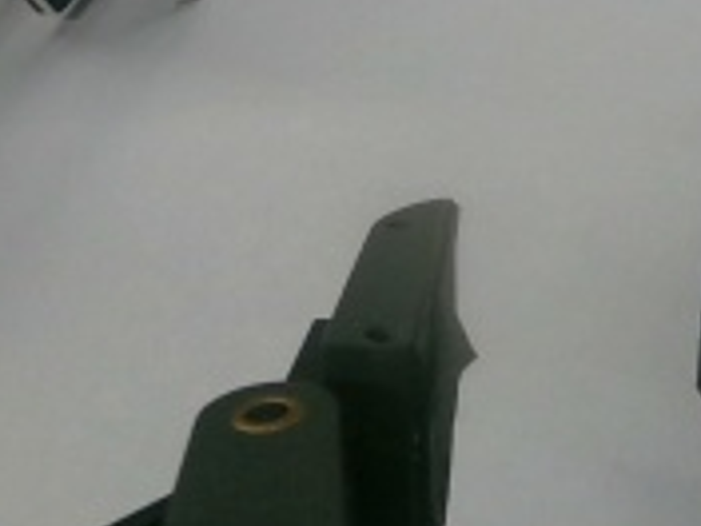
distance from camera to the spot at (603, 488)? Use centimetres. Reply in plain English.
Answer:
15.4 cm, roughly.
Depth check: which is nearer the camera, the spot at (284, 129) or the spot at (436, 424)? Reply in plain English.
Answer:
The spot at (436, 424) is closer.
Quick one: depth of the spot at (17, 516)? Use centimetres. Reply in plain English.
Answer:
Approximately 24.4 cm.
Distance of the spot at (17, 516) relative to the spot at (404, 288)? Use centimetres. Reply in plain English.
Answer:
That's roughly 19.3 cm.
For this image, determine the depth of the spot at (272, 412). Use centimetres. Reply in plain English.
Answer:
Close to 7.5 cm.
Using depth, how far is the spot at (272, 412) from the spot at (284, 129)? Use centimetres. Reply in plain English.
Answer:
~20.8 cm
